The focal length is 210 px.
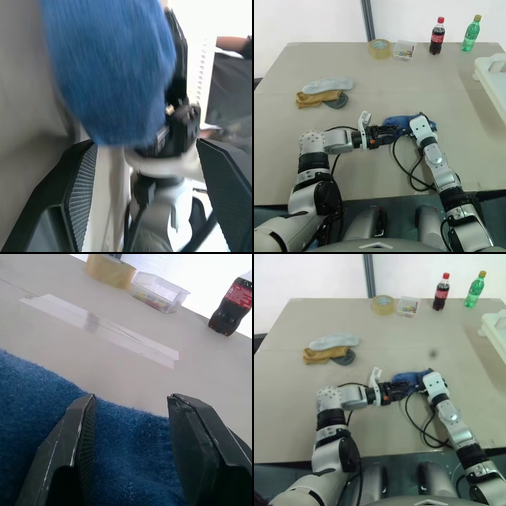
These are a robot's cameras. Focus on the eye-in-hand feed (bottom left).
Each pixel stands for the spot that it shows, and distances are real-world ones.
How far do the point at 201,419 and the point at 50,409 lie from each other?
5.6cm

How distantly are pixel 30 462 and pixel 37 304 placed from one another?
7.05 inches

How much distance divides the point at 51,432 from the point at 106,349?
0.402 ft

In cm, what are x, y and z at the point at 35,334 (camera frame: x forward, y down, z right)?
(15.2, -3.5, -6.8)

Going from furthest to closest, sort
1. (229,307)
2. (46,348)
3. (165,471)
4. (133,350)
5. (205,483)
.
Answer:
(229,307)
(133,350)
(46,348)
(165,471)
(205,483)

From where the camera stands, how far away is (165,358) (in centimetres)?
21.8

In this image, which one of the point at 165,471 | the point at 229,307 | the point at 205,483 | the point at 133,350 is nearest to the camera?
the point at 205,483

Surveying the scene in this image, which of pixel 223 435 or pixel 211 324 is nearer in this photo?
pixel 223 435

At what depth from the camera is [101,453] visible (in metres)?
0.088

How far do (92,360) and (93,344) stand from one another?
0.029 metres

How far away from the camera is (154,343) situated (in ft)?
0.796

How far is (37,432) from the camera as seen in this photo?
72 millimetres

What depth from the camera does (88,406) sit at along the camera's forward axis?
79 mm

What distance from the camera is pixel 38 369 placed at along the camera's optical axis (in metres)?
0.093

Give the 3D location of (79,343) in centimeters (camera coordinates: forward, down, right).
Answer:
(16.9, -3.0, -3.8)

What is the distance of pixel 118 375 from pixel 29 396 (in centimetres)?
8.1

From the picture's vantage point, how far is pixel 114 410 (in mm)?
108

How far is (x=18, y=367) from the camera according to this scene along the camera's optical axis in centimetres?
8.3

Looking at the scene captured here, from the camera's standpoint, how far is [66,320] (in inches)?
7.77

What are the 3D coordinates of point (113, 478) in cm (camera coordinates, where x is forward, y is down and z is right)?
(8.0, 3.8, -0.5)

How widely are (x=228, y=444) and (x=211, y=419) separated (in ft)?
0.034

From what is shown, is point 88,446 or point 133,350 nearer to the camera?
point 88,446

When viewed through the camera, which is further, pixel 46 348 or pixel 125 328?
pixel 125 328
